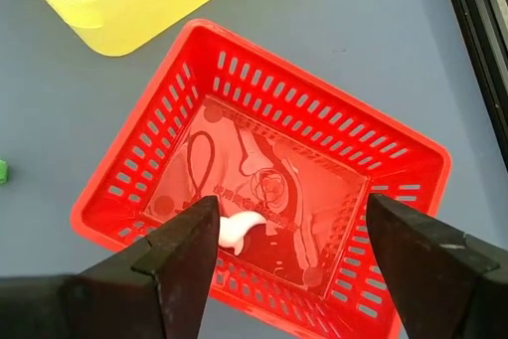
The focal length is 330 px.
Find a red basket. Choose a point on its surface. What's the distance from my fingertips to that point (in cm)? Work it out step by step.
Where the fingertips would meet: pixel (292, 216), depth: about 10.9 cm
Red basket: pixel (230, 93), depth: about 19.7 cm
Forward = object depth - fingertip depth = 19.7 - 10.9 = 8.8 cm
Right of the fingertips: about -2.9 cm
Down from the fingertips: about -5.9 cm
Total distance = sqrt(forward^2 + right^2 + down^2) = sqrt(8.8^2 + (-2.9)^2 + (-5.9)^2) = 11.0 cm
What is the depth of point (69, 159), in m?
0.189
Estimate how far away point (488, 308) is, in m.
0.057
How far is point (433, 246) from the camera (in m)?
0.071
